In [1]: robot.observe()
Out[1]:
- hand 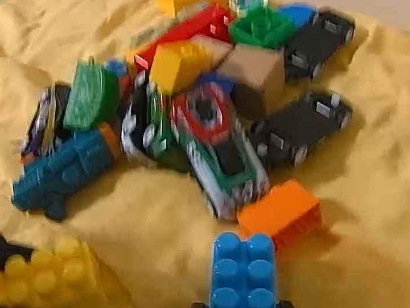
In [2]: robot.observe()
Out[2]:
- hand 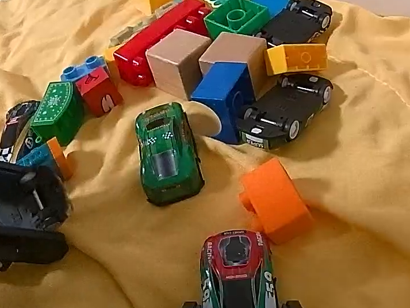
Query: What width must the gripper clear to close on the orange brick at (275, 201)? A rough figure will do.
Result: 2cm
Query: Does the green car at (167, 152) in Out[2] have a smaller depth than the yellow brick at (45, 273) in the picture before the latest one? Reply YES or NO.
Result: NO
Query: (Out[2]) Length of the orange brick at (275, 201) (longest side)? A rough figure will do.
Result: 3cm
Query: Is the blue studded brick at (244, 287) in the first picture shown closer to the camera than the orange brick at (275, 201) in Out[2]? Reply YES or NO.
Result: YES
